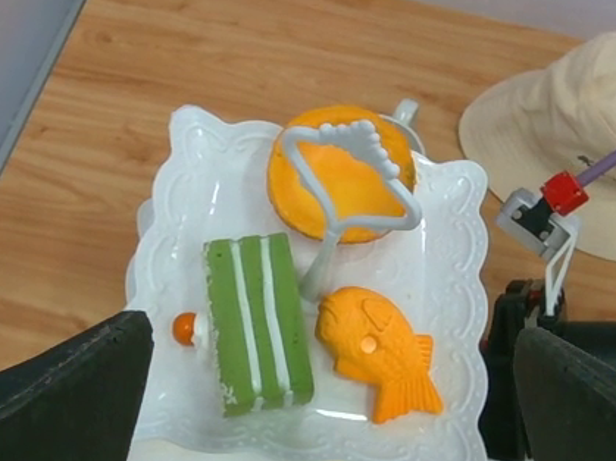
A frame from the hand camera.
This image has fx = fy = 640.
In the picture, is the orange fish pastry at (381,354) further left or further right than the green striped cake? Right
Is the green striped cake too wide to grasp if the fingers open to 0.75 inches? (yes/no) Yes
